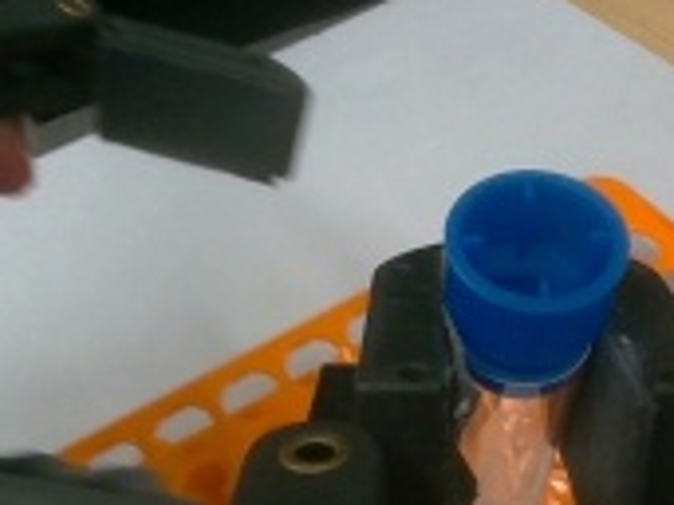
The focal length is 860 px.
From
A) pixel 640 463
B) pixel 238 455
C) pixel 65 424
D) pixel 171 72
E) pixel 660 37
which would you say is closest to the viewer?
pixel 640 463

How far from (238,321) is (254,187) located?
0.081 m

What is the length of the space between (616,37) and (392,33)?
0.407 feet

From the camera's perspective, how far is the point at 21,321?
1.235ft

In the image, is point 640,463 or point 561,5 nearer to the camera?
point 640,463

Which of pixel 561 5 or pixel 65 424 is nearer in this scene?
pixel 65 424

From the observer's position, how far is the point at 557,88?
42.8 centimetres

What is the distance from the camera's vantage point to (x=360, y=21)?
1.641 ft

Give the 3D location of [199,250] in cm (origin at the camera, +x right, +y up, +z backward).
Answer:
(-6.0, 0.1, -38.8)

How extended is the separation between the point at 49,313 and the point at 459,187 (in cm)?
18.6

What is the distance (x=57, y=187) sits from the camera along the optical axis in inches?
17.19

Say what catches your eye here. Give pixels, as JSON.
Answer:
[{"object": "blue-capped tube", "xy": [534, 297]}]

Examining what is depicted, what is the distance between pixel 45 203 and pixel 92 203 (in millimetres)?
24

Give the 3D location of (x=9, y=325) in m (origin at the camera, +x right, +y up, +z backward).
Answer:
(-0.136, -0.031, -0.375)

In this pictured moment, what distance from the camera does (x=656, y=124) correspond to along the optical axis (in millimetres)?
399

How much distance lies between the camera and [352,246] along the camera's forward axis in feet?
1.232

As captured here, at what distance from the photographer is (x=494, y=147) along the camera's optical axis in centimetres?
40.6

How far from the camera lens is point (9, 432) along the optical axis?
0.337m
